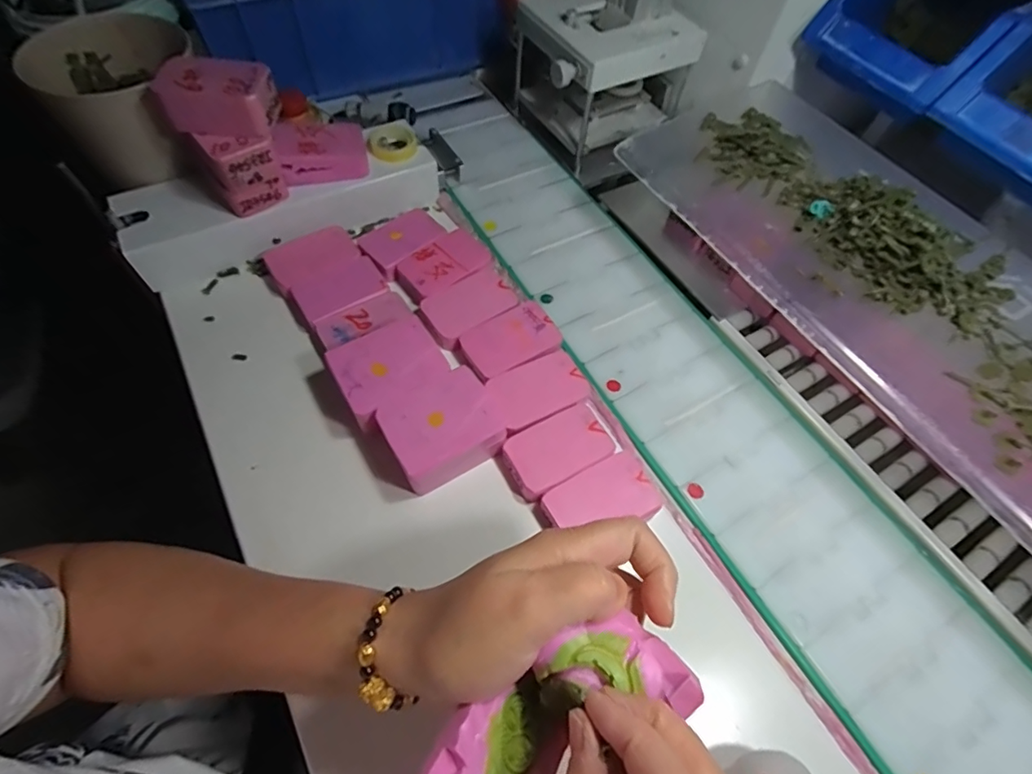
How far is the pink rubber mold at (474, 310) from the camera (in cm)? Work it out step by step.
Edges: (430, 329), (503, 278)
Physical size ≈ 7.2 cm
Size in pixels = √((503 − 430)² + (329 − 278)²) = 89 px
Focal length ≈ 510 px
Distance from the camera = focal length × physical size ÷ size in pixels = 510 × 7.2 ÷ 89 = 41.3 cm
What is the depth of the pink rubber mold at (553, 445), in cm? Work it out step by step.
Edges: (510, 474), (601, 419)
Physical size ≈ 7.3 cm
Size in pixels = √((601 − 510)² + (474 − 419)²) = 106 px
Distance from the camera = focal length × physical size ÷ size in pixels = 510 × 7.3 ÷ 106 = 35.1 cm
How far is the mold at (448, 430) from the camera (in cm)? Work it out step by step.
Edges: (393, 453), (494, 399)
Physical size ≈ 7.8 cm
Size in pixels = √((494 − 393)² + (453 − 399)²) = 115 px
Distance from the camera = focal length × physical size ÷ size in pixels = 510 × 7.8 ÷ 115 = 34.6 cm
